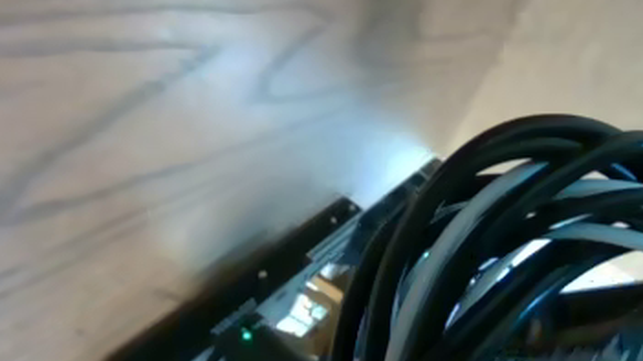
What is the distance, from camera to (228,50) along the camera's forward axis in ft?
0.872

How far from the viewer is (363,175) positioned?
1.907 ft

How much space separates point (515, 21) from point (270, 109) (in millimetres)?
534

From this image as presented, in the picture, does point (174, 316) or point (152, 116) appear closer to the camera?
point (152, 116)

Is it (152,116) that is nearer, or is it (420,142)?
(152,116)

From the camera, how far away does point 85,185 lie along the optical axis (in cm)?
23.9

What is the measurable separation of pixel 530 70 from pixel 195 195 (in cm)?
60.9

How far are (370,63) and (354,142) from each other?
0.303 feet

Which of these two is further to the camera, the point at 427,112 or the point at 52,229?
the point at 427,112

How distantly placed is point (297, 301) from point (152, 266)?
0.194 meters

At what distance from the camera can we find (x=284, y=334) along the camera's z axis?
42.1 centimetres

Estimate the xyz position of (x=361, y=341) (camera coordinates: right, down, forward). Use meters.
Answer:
(0.007, 0.027, 0.098)

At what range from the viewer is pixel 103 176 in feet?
0.804

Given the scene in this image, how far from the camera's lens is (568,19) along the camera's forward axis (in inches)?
29.38

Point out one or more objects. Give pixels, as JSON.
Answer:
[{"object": "black cord", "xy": [534, 175]}]

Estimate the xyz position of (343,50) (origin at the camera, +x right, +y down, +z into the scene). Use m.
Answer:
(0.014, -0.077, 0.365)

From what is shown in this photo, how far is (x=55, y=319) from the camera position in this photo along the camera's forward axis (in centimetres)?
27.6

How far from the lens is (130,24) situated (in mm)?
210
